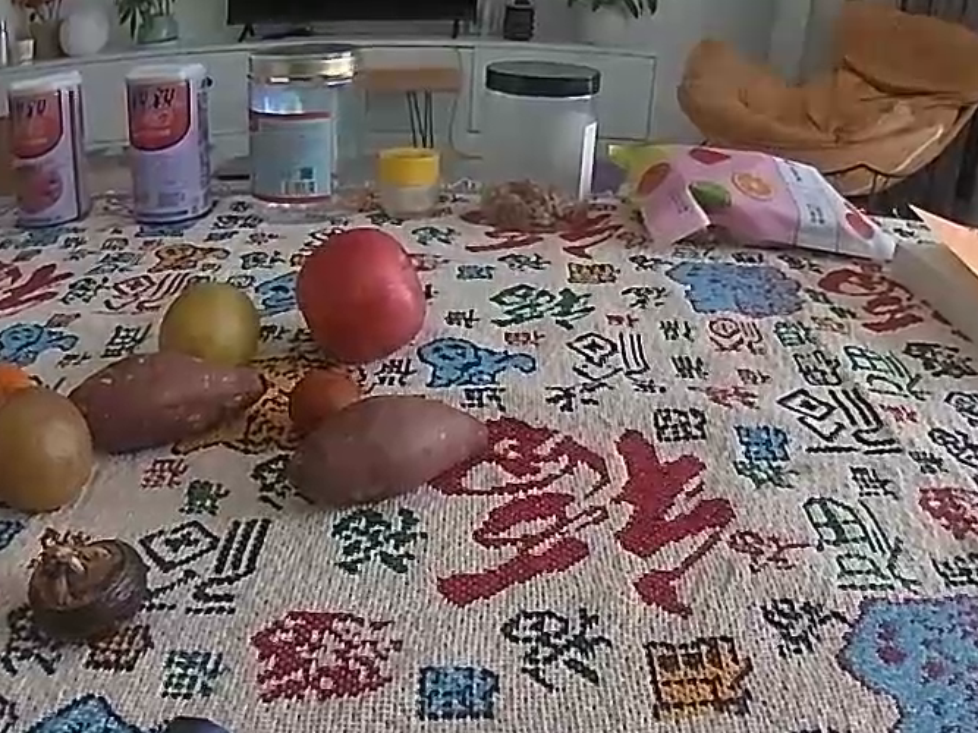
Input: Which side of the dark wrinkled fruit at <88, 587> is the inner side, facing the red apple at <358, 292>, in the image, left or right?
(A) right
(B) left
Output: (A) right
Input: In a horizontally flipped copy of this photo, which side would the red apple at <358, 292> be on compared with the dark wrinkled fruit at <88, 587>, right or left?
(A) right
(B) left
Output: (B) left
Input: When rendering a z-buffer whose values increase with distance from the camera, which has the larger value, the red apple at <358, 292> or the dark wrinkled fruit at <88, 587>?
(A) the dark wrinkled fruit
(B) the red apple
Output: (B) the red apple
